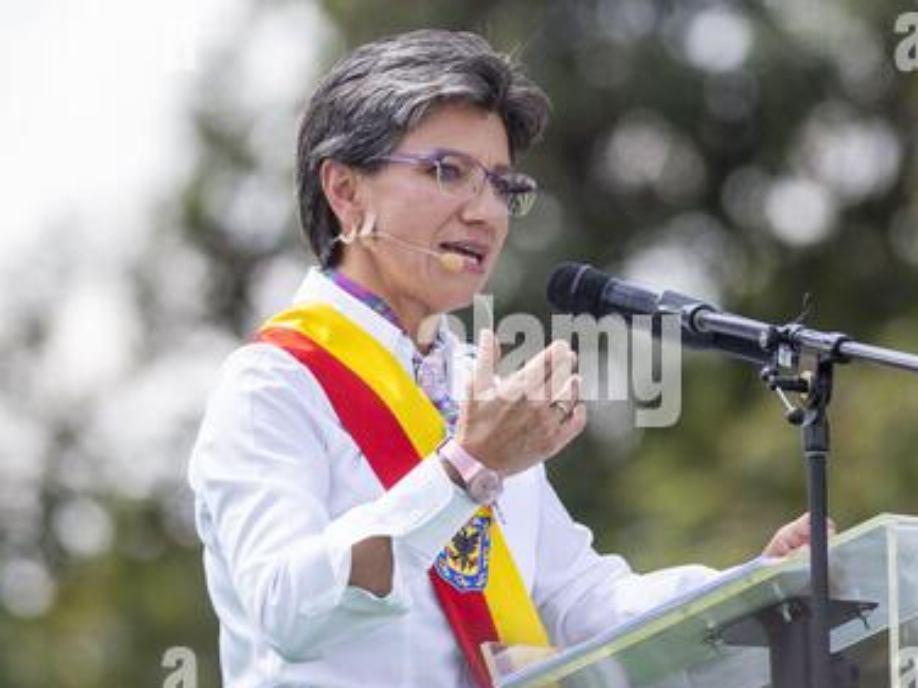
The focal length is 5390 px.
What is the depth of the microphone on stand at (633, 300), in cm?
841.4
